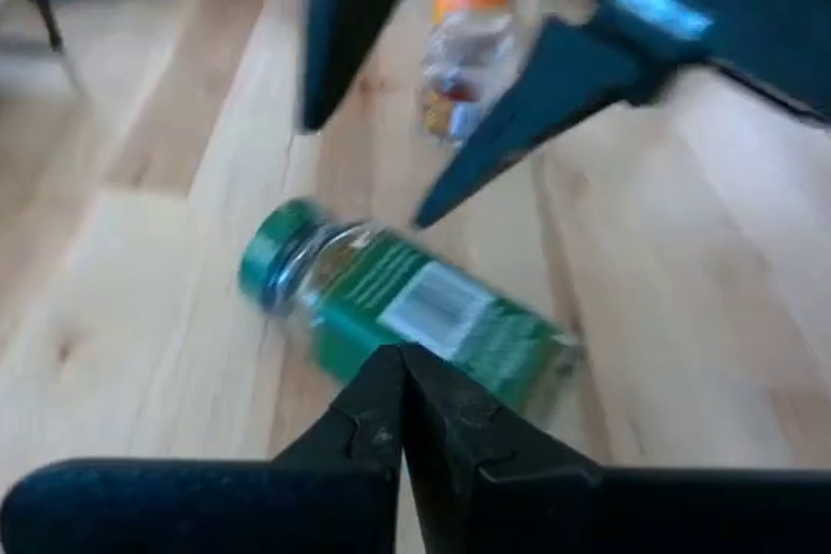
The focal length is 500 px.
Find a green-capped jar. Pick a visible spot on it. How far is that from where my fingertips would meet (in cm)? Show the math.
Where the fingertips would meet: at (394, 369), depth ≈ 11.0 cm
Green-capped jar: at (336, 276), depth ≈ 15.5 cm
Forward = object depth - fingertip depth = 15.5 - 11.0 = 4.5 cm
Right of the fingertips ≈ -1.4 cm
Down from the fingertips ≈ -2.1 cm
Total distance = sqrt(forward^2 + right^2 + down^2) = sqrt(4.5^2 + (-1.4)^2 + (-2.1)^2) = 5.2 cm
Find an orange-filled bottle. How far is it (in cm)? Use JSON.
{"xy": [465, 68], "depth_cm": 23.6}
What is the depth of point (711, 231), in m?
0.239
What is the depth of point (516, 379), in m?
0.137
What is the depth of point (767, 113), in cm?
30.7
